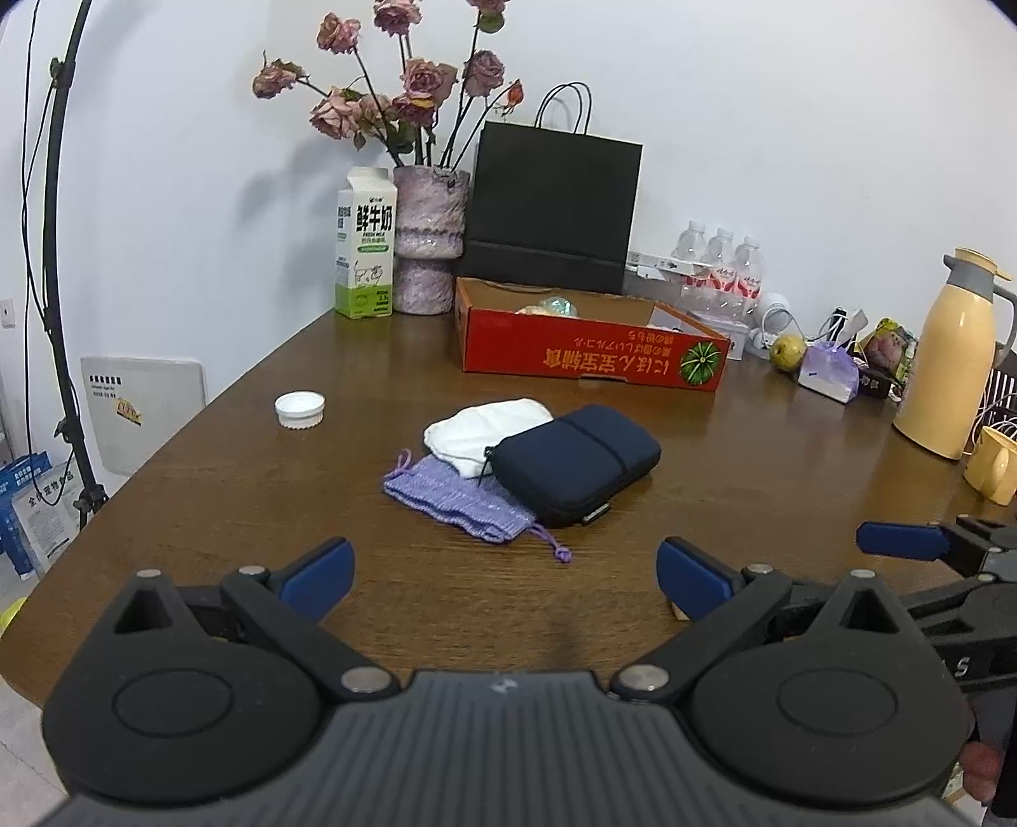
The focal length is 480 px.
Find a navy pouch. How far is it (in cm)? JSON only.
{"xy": [566, 466], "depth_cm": 29.5}
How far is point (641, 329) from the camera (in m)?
0.526
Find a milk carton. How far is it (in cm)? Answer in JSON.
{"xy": [365, 225], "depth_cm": 64.3}
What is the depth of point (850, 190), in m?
0.757
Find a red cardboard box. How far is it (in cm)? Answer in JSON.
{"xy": [612, 340], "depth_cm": 52.7}
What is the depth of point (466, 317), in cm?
50.4
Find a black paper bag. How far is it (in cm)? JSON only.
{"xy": [548, 216], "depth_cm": 69.8}
